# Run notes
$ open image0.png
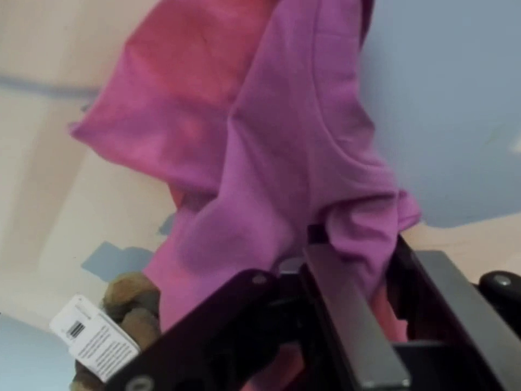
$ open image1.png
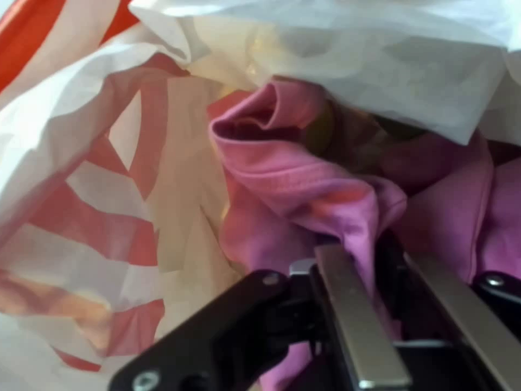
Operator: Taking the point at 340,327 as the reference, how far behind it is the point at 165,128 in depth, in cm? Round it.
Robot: by 20 centimeters
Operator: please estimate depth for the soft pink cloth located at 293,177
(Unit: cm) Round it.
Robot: Roughly 13 centimeters.
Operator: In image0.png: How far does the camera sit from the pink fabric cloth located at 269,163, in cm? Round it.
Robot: Roughly 14 centimeters from the viewpoint.
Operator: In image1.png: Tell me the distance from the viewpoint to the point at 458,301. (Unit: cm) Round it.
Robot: 10 centimeters.
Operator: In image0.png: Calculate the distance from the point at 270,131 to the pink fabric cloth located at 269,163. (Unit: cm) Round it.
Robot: About 1 centimeter apart.
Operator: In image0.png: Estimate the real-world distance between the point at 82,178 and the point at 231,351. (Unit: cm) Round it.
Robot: Approximately 13 centimeters.
